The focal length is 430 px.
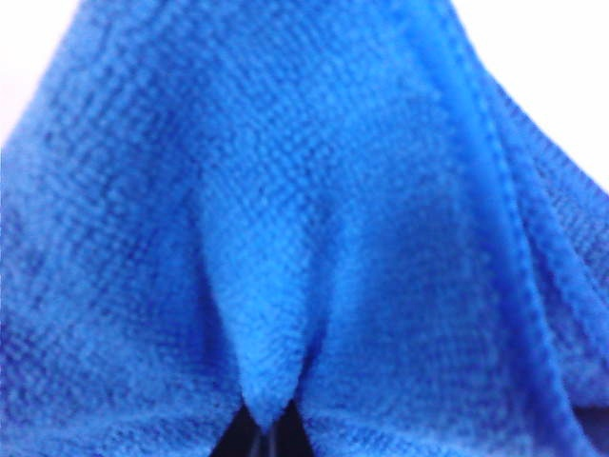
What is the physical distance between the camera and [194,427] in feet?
0.329

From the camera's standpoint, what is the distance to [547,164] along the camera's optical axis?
96 millimetres

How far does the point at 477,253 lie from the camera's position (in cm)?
8.2

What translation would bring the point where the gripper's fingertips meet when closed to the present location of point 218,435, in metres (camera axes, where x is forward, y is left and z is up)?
(0.004, 0.012, -0.011)

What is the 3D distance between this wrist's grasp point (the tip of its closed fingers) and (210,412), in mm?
14

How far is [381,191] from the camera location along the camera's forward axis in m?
0.085

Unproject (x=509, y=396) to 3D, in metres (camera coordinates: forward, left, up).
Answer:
(0.082, -0.038, -0.032)

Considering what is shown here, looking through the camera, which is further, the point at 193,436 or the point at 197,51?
the point at 193,436

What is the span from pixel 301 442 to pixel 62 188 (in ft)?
0.204

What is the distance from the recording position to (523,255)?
0.085 meters

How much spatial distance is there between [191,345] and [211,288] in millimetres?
13

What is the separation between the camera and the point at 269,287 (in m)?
0.087

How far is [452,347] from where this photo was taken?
3.24 inches

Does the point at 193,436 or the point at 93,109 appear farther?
the point at 193,436

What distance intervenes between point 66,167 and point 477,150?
0.075 m

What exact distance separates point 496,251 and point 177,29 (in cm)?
7.0

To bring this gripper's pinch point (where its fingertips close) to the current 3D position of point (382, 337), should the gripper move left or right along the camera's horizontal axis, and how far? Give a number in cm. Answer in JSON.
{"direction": "right", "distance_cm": 2.3}

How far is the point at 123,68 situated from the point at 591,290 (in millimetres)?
105

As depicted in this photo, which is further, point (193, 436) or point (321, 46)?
point (193, 436)

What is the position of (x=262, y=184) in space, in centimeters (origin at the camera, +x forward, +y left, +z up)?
(8.4, 0.9, 0.8)

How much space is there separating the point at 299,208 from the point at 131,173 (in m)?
0.032

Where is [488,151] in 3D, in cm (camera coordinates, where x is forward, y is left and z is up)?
(8.3, -3.4, 1.4)

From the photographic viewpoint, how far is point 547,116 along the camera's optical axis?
0.092 metres

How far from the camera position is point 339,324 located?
90 millimetres
